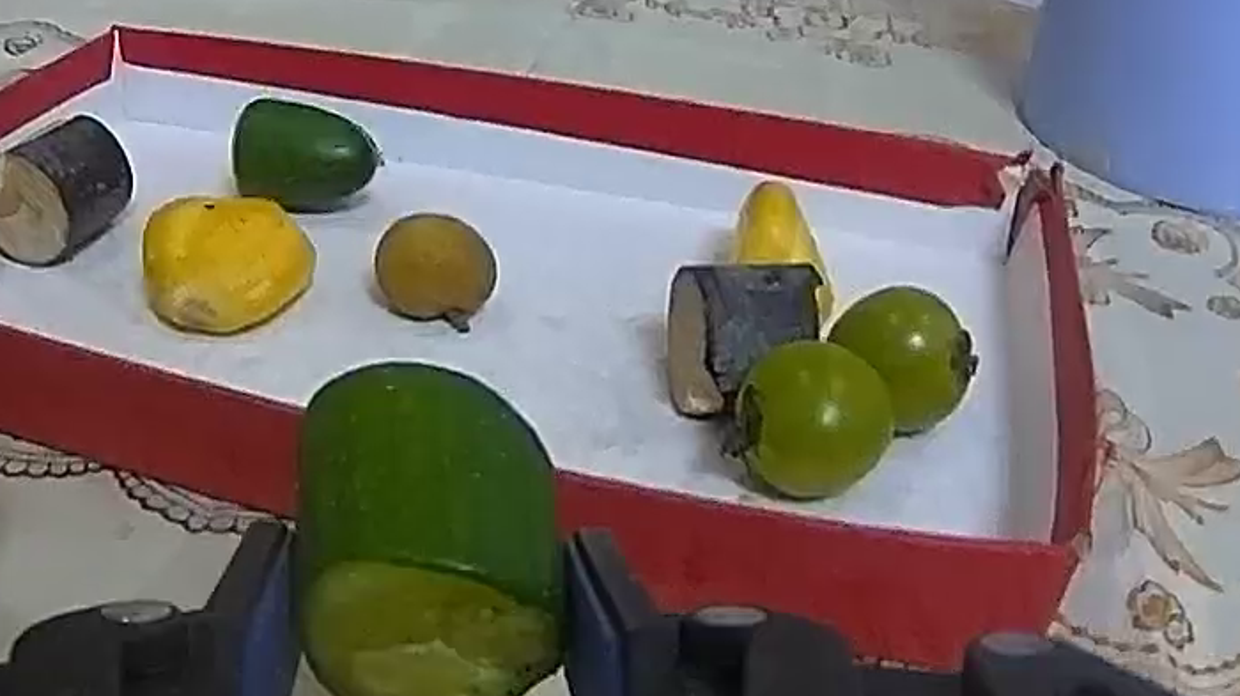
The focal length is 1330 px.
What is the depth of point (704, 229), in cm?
40.0
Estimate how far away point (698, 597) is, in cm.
24.6
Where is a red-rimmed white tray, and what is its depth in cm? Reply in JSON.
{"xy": [581, 186], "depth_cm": 42.1}
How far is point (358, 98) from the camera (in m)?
0.441
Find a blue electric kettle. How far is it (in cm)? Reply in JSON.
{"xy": [1212, 50], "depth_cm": 42.9}
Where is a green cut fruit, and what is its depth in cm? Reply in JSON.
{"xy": [296, 154], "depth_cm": 38.5}
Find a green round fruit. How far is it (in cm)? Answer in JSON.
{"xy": [897, 330], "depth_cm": 29.6}
